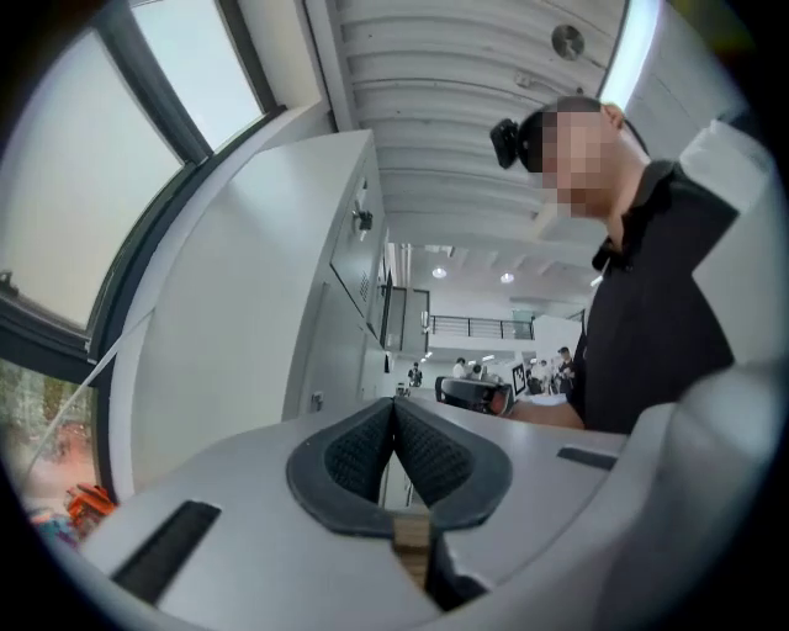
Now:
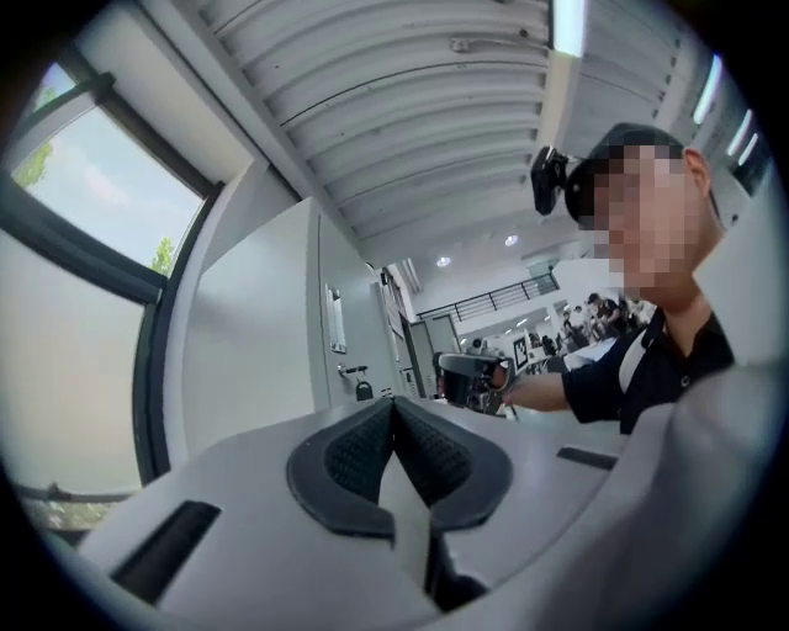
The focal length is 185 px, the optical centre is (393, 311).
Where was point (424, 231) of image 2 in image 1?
[434, 225]
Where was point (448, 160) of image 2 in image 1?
[477, 173]
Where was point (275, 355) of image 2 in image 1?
[320, 178]
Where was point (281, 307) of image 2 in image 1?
[335, 162]
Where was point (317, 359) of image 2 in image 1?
[347, 187]
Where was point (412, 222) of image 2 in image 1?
[426, 214]
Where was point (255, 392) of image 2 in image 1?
[291, 195]
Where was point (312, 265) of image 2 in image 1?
[361, 156]
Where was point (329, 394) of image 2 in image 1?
[344, 208]
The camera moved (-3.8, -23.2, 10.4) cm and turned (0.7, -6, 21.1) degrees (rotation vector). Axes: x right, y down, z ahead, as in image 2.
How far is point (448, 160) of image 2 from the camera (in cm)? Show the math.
Match in image 1: (477, 173)
Lens distortion: too large to triangulate
Estimated depth: about 118.0 cm
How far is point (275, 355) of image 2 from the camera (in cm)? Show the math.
Match in image 1: (320, 178)
Lens distortion: too large to triangulate
Estimated depth: about 19.7 cm
